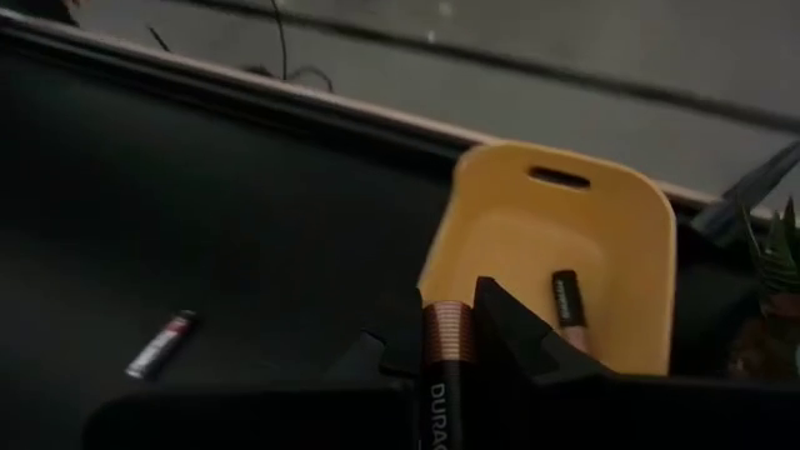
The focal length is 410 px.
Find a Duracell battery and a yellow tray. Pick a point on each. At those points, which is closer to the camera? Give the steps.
Duracell battery: at (448, 385), depth: about 9.1 cm
Yellow tray: at (554, 210), depth: about 23.3 cm
Depths: 9.1 < 23.3
Closer to the camera: Duracell battery
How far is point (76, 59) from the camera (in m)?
0.358
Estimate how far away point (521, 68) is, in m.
1.417
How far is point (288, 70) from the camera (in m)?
1.541
